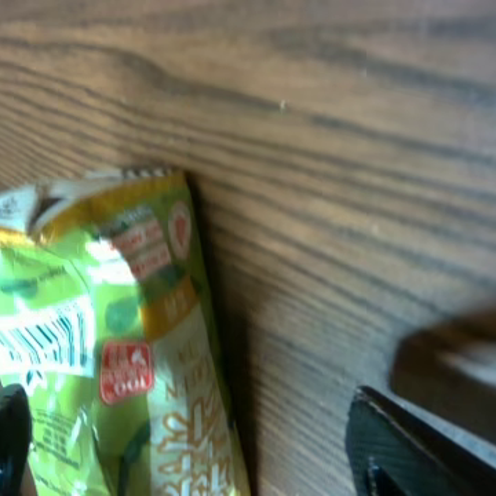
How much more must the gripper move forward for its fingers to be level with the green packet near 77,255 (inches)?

about 0.7in

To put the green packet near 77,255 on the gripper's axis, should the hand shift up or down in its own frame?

up

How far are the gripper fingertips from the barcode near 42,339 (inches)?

about 1.6in

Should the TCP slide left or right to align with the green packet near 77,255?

left

